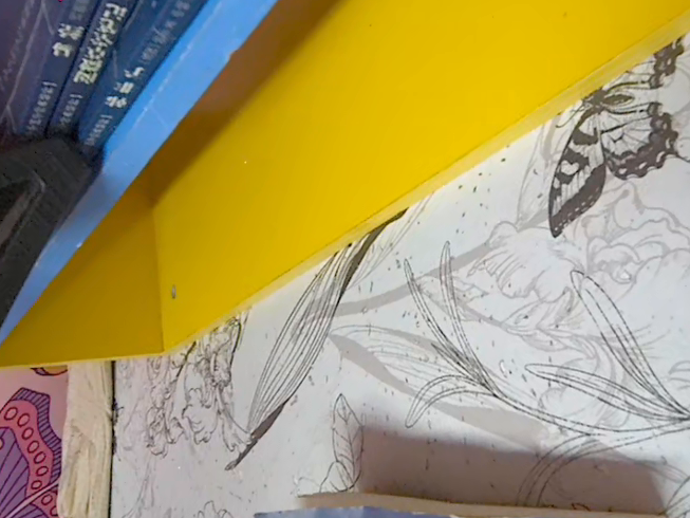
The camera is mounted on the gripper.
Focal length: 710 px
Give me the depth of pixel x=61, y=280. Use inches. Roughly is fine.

21 inches.

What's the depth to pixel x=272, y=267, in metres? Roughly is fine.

0.43 metres.

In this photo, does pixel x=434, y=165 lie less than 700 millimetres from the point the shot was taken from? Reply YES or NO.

YES.

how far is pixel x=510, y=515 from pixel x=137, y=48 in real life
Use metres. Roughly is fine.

0.19 metres.

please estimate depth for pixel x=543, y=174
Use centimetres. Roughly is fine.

27 centimetres.

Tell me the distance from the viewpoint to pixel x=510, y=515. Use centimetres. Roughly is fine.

25 centimetres.

